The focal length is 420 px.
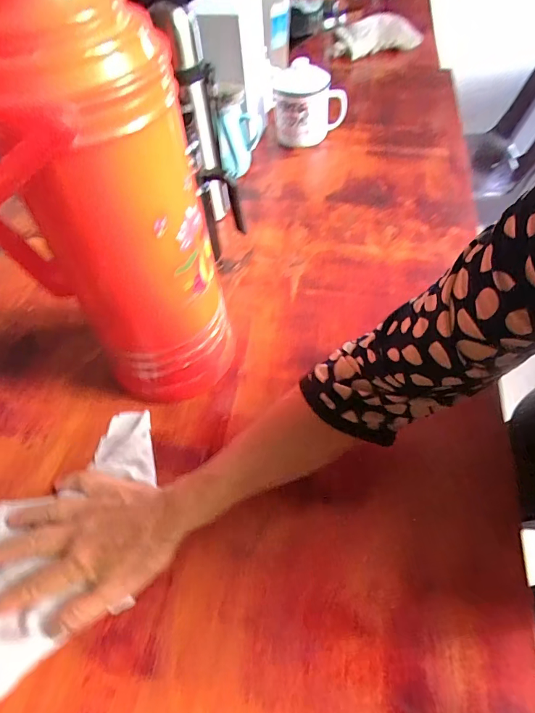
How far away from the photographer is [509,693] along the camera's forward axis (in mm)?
283

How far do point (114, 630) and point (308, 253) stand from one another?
46.3 centimetres

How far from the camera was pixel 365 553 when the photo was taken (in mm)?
339

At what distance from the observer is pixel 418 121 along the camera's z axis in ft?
2.67

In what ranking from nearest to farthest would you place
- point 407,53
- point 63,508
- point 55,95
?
1. point 55,95
2. point 63,508
3. point 407,53

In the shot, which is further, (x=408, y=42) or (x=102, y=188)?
(x=408, y=42)

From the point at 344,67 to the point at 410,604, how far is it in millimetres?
1119

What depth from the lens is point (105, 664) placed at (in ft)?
1.01

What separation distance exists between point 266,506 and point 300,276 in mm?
305

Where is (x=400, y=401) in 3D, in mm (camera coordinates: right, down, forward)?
(95, 32, 299)

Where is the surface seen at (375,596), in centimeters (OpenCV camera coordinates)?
(8.3, 18.4, 32.1)

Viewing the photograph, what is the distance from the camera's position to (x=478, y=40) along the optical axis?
3.249 ft

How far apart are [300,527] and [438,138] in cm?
75.0

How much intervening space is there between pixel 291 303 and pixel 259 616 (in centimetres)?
33.1

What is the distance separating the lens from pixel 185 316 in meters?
0.37

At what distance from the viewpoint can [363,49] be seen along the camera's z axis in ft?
3.36

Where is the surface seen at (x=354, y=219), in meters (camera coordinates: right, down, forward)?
(0.129, -0.201, 0.615)

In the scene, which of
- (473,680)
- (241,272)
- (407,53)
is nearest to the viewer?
(473,680)

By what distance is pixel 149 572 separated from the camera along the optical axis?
0.31 meters

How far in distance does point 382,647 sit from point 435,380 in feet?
0.65

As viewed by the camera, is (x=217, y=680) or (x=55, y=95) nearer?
(x=55, y=95)

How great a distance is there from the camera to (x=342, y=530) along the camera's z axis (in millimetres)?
349
